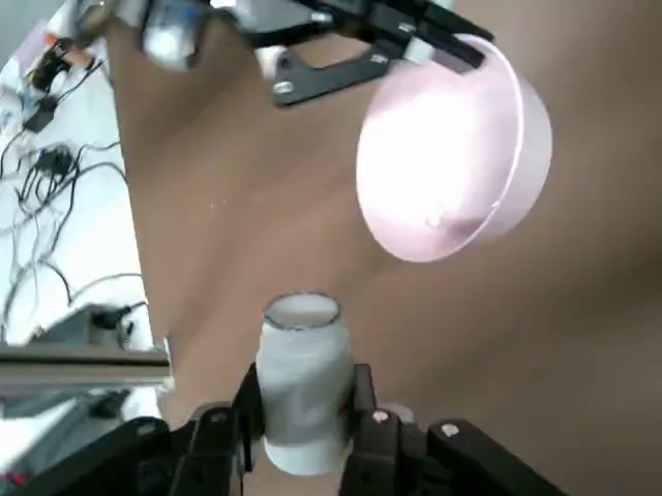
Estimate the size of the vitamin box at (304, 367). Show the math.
True size ≈ 6.2 cm
Opposite edges: (304, 292), (304, 475)
Apparent size = 475 − 292 = 183 px
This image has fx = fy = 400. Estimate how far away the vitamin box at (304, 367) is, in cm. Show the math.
Distance = focal length × true size / apparent size = 400 × 6.2 / 183 = 13.6 cm
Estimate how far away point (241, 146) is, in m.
0.613
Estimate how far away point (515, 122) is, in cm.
26.6
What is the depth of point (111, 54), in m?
0.925
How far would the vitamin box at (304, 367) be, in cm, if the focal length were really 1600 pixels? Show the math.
Distance = focal length × true size / apparent size = 1600 × 6.2 / 183 = 54.2 cm
